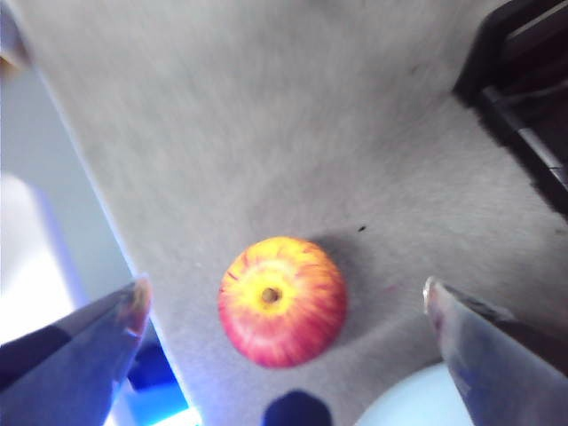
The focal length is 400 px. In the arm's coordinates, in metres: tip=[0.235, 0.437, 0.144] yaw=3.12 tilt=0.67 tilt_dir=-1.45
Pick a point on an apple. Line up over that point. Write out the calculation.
Apple: pixel (282, 300)
Spot straight below the gripper: (303, 303)
Error right in the image ≈ -0.011 m
Error up in the image ≈ 0.001 m
Image right, in the arm's axes = (cos(yaw), sin(yaw)) = (cos(3.12), sin(3.12)) = (-1.000, 0.022)
Image up, in the arm's axes = (-sin(yaw), cos(yaw)) = (-0.022, -1.000)
Move = error right * image right + error up * image up = -0.011 * (-1.000, 0.022) + 0.001 * (-0.022, -1.000) = (0.011, -0.001) m
New position = tip + move = (0.235, 0.437) + (0.011, -0.001) = (0.246, 0.436) m
Length of the move = sqrt(0.011^2 + (-0.001)^2) = 0.011 m
Lined up before the move (within 0.02 m)? 0.011 < 0.02, so yes
